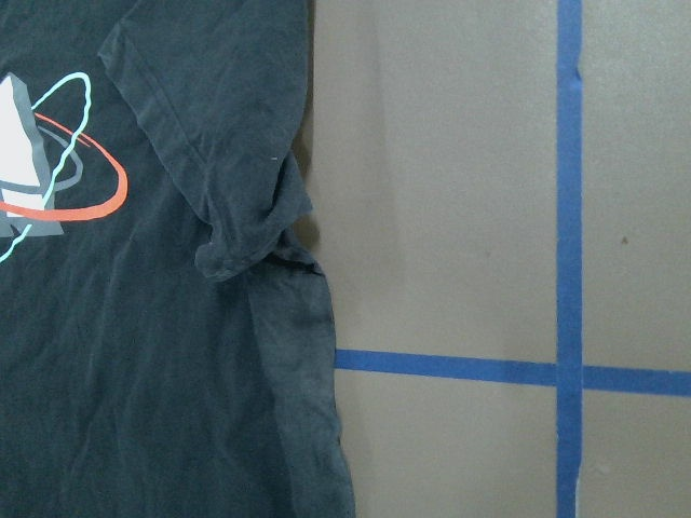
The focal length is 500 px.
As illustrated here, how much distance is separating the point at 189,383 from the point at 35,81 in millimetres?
234

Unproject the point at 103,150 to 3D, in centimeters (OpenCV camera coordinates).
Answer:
(-15.2, -6.7, 31.1)

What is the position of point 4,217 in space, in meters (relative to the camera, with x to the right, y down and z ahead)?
(-0.233, -0.027, 0.338)

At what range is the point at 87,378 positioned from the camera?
29.6 centimetres

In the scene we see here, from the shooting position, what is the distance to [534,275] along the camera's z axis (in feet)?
0.717

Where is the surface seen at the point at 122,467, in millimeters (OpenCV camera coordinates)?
(-127, 120, 283)

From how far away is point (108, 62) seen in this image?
0.313 meters

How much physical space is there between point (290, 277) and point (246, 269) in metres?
0.024

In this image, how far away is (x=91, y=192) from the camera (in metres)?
0.311

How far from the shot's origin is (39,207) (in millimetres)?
327

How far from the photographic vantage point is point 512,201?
0.734 feet

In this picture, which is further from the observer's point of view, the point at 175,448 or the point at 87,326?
the point at 87,326

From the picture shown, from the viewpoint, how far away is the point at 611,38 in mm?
214

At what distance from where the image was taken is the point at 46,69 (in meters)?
0.333

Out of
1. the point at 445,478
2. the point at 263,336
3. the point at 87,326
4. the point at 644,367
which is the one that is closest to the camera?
the point at 644,367

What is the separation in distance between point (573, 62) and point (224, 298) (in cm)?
20.6

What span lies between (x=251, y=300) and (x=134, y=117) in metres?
0.144

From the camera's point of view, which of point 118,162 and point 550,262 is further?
point 118,162

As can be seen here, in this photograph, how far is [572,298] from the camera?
0.698 feet

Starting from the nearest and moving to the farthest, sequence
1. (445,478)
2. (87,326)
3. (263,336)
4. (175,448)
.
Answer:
1. (445,478)
2. (263,336)
3. (175,448)
4. (87,326)

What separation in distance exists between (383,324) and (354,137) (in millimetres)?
95

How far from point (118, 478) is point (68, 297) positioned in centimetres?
11.3

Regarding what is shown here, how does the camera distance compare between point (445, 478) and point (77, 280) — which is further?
point (77, 280)
